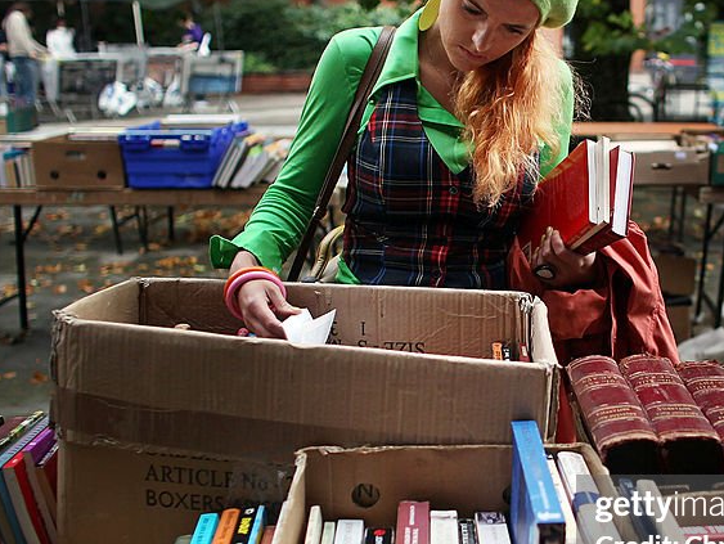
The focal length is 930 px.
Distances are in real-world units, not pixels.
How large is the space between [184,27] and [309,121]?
2145cm

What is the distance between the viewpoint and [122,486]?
177 centimetres

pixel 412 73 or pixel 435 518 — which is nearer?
pixel 435 518

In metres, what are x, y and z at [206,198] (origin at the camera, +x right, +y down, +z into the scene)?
(-0.94, -0.44, 5.86)

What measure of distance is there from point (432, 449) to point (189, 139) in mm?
4435

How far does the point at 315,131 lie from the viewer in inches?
91.5

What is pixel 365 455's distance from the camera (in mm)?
1606

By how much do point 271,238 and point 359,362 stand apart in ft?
2.27

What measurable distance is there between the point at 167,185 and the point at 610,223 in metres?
4.32

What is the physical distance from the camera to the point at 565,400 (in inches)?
79.4

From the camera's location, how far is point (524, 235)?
7.56 ft

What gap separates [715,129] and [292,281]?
16.8 ft

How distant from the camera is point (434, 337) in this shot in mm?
2064

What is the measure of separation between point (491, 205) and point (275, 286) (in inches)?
21.3

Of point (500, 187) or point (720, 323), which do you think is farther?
point (720, 323)

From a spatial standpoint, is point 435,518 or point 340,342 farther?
point 340,342

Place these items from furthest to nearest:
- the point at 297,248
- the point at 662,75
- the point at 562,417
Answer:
1. the point at 662,75
2. the point at 297,248
3. the point at 562,417

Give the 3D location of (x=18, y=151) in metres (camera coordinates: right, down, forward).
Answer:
(-2.16, -0.75, 6.21)

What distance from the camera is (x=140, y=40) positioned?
20.5 metres

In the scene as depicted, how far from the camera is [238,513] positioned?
167 centimetres

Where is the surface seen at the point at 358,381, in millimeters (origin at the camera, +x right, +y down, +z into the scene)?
(-6, 193, 1631)

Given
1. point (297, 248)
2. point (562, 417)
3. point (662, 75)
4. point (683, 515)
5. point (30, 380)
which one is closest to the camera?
point (683, 515)

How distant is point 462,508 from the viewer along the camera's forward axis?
64.2 inches
